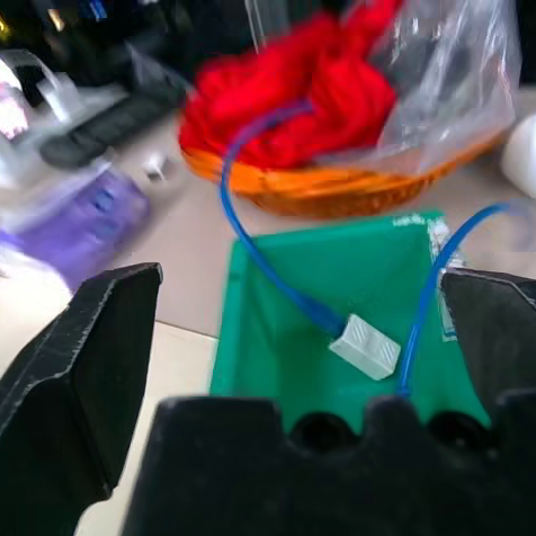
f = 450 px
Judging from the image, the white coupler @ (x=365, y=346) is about three centimetres long.
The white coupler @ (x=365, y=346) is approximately two centimetres in width.
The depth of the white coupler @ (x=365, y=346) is twenty-three centimetres.
